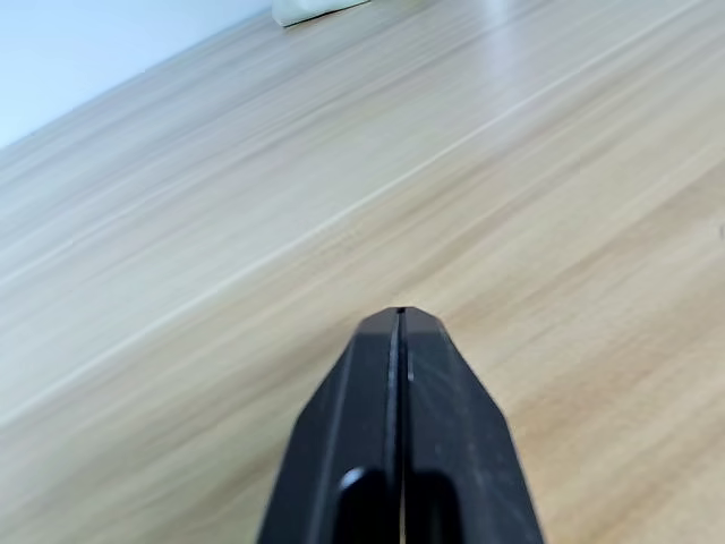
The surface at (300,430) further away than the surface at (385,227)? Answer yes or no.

no

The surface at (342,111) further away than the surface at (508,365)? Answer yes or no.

yes

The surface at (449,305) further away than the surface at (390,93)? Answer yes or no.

no

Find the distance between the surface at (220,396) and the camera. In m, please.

Around 0.125 m.

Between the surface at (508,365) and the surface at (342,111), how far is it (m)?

Close to 0.207 m.

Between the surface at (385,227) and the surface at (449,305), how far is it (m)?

It comes to 0.052 m.

